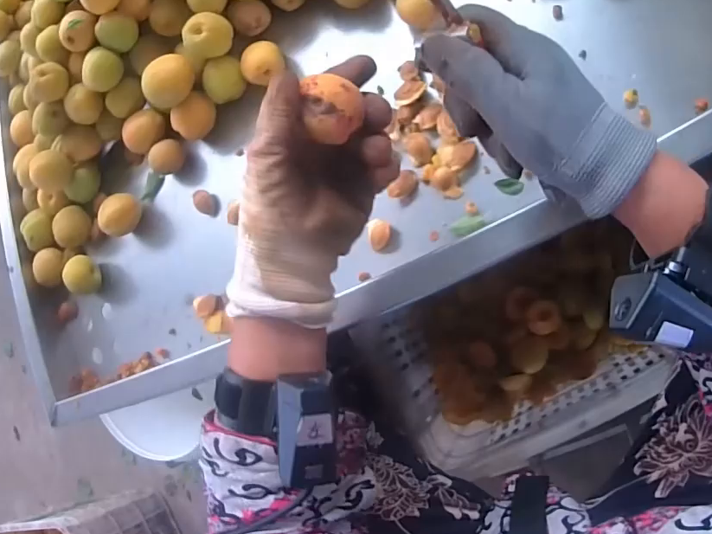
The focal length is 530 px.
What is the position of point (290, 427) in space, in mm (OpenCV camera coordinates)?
(-36, 90, 285)

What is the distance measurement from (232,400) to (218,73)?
0.960ft

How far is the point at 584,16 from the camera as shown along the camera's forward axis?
37.1 centimetres

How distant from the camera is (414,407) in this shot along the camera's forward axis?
0.582 metres

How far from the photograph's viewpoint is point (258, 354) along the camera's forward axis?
0.319 meters

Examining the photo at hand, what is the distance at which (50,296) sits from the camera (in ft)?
1.770

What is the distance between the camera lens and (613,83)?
36.1 centimetres

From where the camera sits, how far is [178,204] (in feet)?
1.691

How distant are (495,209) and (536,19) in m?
0.162

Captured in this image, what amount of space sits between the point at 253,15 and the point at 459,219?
0.262 m

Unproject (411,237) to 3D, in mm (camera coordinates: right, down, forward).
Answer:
(45, -24, 426)

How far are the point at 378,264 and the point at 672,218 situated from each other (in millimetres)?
247

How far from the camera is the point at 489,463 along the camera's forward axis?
0.517 metres

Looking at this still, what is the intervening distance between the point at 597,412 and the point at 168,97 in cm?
51.3

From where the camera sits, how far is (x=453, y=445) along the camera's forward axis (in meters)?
0.594

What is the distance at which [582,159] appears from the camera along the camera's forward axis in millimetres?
222

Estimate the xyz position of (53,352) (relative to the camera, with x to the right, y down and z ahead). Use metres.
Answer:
(-0.346, 0.111, 0.536)

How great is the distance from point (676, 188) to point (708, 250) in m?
0.035
